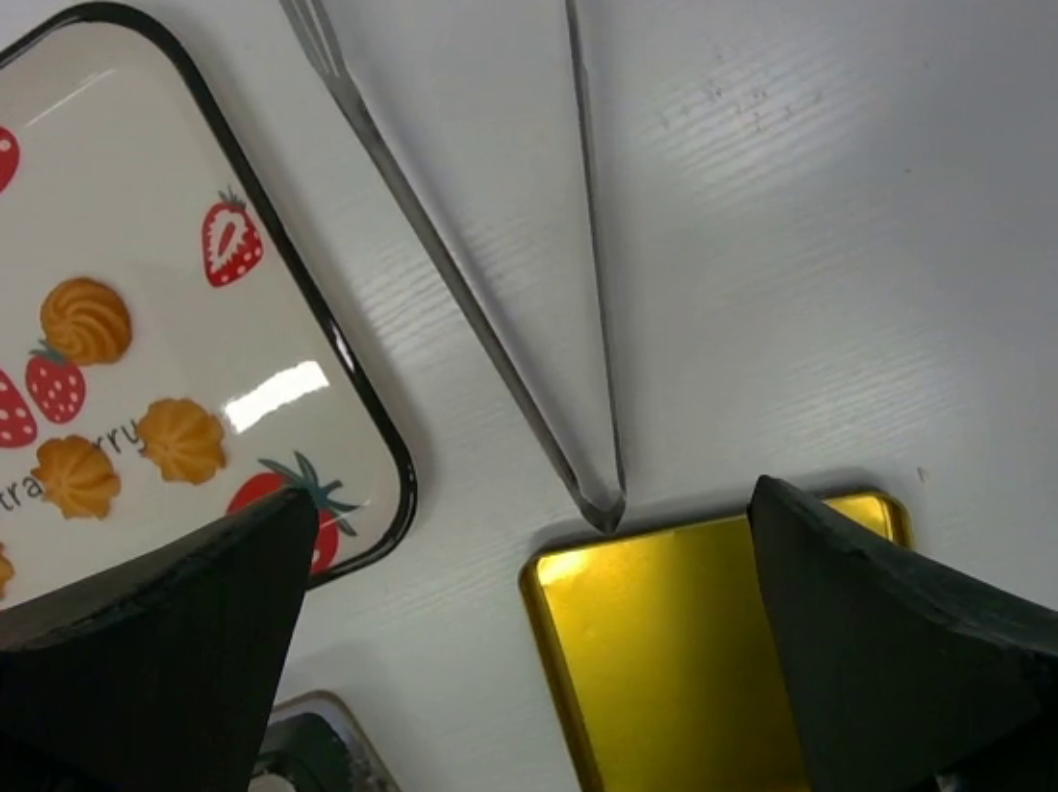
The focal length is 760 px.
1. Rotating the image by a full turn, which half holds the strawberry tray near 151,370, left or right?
left
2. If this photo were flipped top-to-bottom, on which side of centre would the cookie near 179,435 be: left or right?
left
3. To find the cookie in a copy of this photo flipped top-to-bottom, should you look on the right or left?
left
